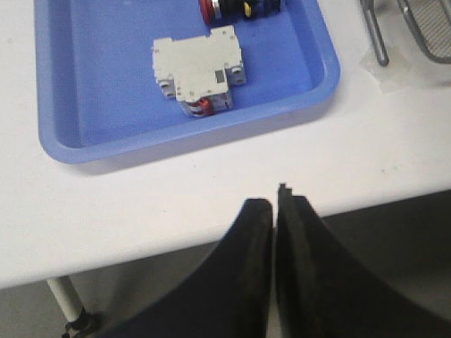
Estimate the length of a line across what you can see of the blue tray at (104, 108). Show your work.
Physical size: about 26.8 cm
Edges: (37, 47), (329, 39)
Apparent size = sqrt((329 - 37)^2 + (47 - 39)^2) = 292 px
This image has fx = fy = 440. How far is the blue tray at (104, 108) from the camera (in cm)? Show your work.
Depth = focal length * physical size / apparent size = 440 * 26.8 / 292 = 40.4 cm
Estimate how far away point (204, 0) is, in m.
0.411
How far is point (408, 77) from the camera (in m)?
0.410
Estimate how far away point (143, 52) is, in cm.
43.0
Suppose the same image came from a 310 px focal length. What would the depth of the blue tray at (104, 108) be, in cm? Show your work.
Depth = focal length * physical size / apparent size = 310 * 26.8 / 292 = 28.5 cm
